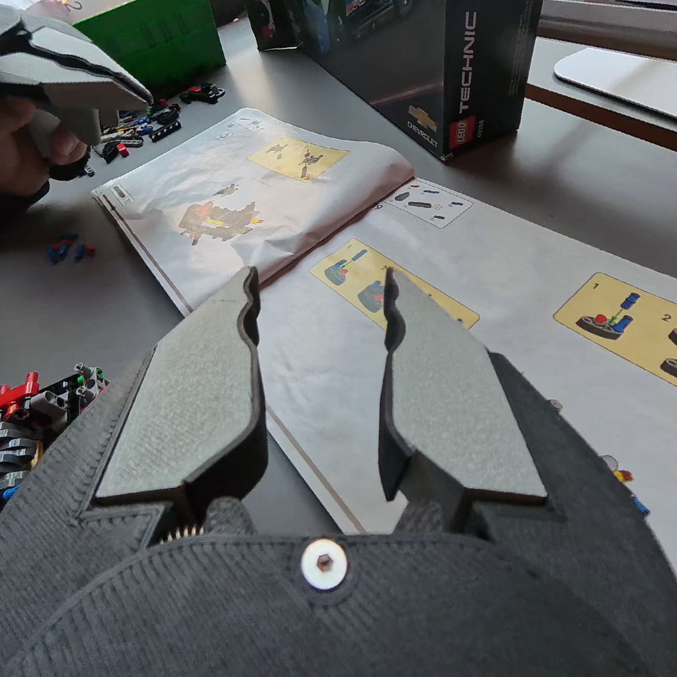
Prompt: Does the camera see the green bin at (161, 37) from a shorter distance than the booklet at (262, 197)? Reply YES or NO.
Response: NO

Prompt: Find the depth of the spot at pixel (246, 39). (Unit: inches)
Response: 22.4 in

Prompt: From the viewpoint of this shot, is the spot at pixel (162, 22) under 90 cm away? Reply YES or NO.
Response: YES

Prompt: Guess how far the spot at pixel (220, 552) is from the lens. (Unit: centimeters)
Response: 5.3 cm

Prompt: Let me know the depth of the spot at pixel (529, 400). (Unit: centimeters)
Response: 8.3 cm

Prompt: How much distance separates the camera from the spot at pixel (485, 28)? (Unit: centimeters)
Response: 21.7 cm

